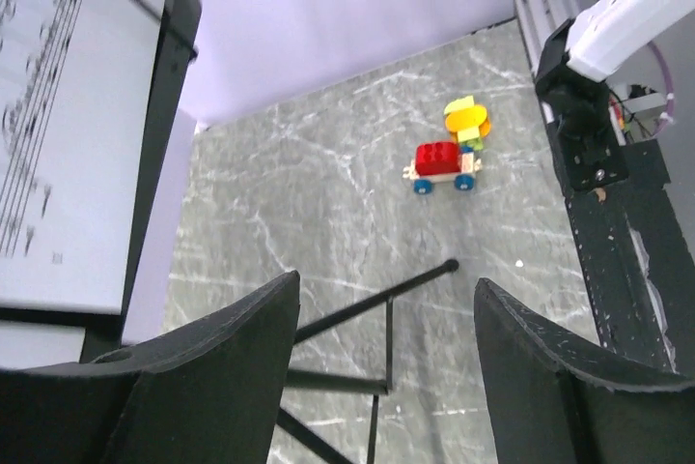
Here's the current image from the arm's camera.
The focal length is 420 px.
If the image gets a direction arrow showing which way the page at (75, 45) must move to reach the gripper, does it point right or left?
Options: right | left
right
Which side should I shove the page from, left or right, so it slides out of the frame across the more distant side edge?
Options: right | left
left
